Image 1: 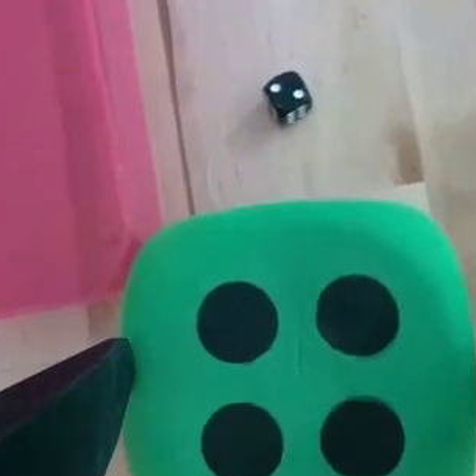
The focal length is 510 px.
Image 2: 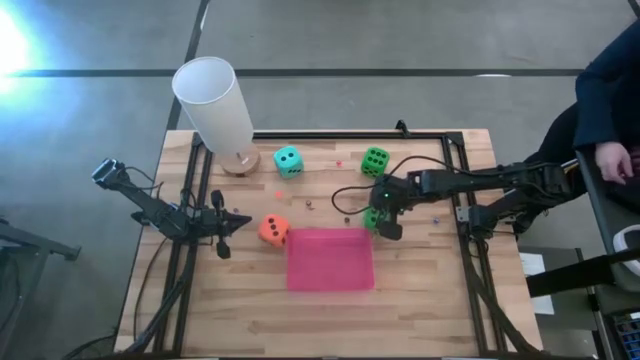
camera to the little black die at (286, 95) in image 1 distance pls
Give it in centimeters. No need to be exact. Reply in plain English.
The depth is 18 centimeters.

